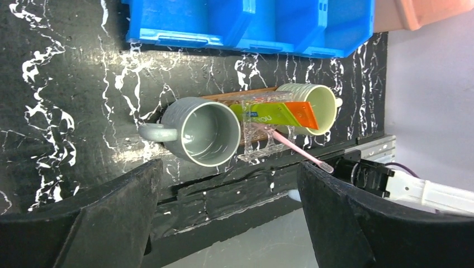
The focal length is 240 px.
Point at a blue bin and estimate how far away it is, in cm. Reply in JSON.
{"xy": [308, 28], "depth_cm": 42.3}
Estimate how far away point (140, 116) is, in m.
0.39
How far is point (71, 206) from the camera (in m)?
0.08
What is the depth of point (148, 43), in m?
0.38
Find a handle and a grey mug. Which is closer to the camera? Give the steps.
Handle: at (153, 132), depth ~ 30.1 cm
Grey mug: at (198, 129), depth ~ 42.1 cm
Comparison: 30.1 < 42.1
Closer to the camera: handle
